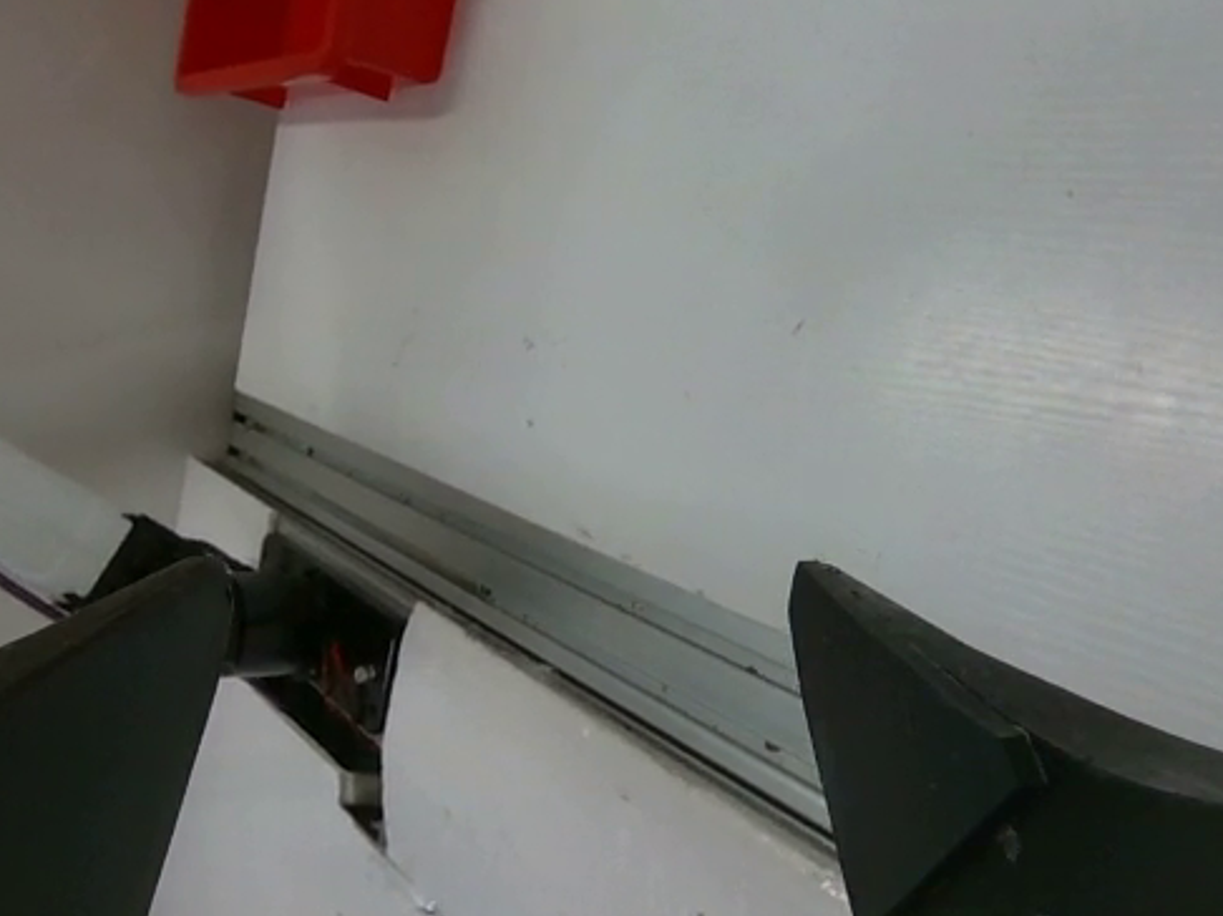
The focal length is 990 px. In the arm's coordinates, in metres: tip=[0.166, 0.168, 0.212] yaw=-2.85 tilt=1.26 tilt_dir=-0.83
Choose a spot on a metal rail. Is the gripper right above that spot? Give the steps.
Metal rail: pixel (547, 600)
Spot straight below the gripper: (1108, 597)
Gap right in the image ≈ -0.254 m
Gap up in the image ≈ 0.003 m
Image right, in the arm's axes = (cos(yaw), sin(yaw)) = (cos(-2.85), sin(-2.85)) = (-0.958, -0.287)
Image up, in the arm's axes = (-sin(yaw), cos(yaw)) = (0.287, -0.958)
Move = gap right * image right + gap up * image up = -0.254 * (-0.958, -0.287) + 0.003 * (0.287, -0.958) = (0.244, 0.070) m
Target = tip + move = (0.166, 0.168) + (0.244, 0.070) = (0.410, 0.238) m
Length of the move = sqrt(0.244^2 + 0.070^2) = 0.254 m
Lined up (within 0.02 m)? 0.254 >= 0.02, so no
